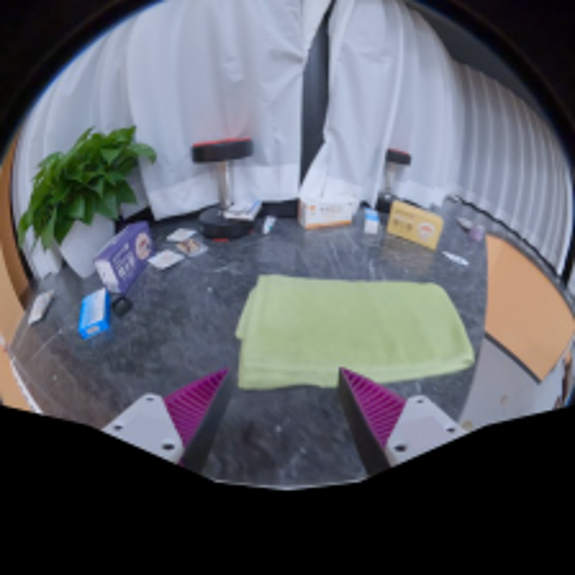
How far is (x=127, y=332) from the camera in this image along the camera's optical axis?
32.3 cm

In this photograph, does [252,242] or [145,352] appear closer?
[145,352]

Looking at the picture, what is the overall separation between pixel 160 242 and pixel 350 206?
1.927 feet

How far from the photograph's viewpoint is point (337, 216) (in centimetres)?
65.8

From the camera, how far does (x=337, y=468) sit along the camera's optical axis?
18.5 cm

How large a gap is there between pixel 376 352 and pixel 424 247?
0.480 m

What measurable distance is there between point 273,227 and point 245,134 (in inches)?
11.36

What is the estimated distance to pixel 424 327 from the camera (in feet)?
1.051

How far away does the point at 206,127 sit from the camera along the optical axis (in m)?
0.465

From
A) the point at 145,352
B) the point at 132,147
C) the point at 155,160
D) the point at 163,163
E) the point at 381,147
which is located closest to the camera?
the point at 145,352

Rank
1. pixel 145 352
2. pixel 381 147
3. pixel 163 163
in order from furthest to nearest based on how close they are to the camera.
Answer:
pixel 381 147 → pixel 163 163 → pixel 145 352

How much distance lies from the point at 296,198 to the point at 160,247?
423 mm

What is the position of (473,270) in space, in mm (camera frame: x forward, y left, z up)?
(519, -584, 50)

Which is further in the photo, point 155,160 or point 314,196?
point 314,196

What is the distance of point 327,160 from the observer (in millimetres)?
601

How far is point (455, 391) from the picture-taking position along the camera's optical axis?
0.804 feet

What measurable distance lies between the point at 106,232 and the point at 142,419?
0.614 metres

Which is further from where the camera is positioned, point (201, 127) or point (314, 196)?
point (314, 196)

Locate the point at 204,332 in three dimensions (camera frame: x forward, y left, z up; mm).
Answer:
(343, 136, -74)

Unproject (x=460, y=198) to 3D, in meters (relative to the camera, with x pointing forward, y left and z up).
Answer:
(1.413, -1.530, 0.776)

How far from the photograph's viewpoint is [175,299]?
39.9 cm

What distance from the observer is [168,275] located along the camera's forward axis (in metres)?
0.456

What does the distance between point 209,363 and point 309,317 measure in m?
0.167
